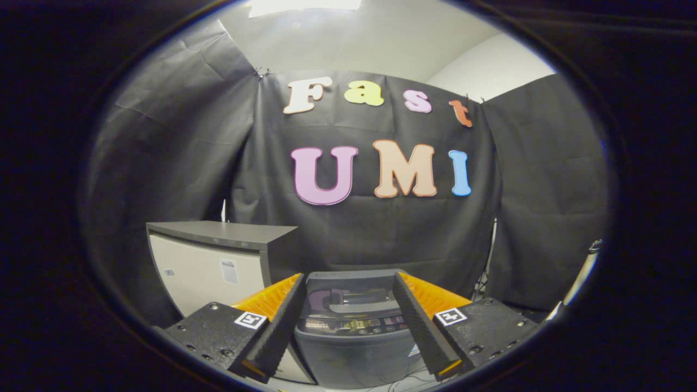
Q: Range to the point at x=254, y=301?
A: The point at x=254, y=301 lies at roughly 0.080m from the camera.
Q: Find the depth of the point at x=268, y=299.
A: The z-distance from the camera to the point at x=268, y=299 is 0.088m.
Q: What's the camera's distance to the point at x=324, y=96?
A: From the lens, the point at x=324, y=96 is about 0.800m away.
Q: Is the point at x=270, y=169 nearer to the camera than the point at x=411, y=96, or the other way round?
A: Looking at the point at x=411, y=96 and the point at x=270, y=169, the camera sits closer to the point at x=270, y=169.
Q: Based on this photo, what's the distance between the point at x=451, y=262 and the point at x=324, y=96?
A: The straight-line distance between the point at x=451, y=262 and the point at x=324, y=96 is 1.248m.
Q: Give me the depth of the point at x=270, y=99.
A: The distance between the lens and the point at x=270, y=99 is 0.758m.
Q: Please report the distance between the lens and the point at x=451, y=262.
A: The range from the camera to the point at x=451, y=262 is 0.809m.
